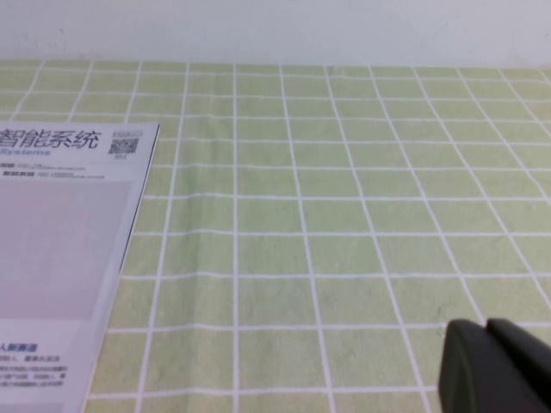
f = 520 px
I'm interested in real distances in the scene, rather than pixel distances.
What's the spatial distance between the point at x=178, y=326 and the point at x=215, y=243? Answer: 7.1cm
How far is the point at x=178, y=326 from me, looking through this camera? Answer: 29.2cm
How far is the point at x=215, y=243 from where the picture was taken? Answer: 34.6cm
